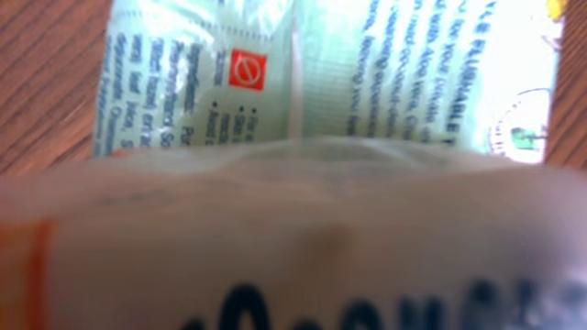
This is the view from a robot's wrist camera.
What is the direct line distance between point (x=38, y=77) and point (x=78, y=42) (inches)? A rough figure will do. Straight line: 1 inch.
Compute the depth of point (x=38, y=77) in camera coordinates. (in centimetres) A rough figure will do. Roughly 13 centimetres from the viewpoint.
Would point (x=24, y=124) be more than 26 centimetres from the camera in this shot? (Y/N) N
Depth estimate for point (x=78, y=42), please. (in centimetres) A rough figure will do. 14 centimetres from the camera.
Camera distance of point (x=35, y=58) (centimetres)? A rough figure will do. 13 centimetres or so.
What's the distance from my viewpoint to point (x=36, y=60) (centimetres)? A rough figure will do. Point (x=36, y=60) sits about 13 centimetres away.
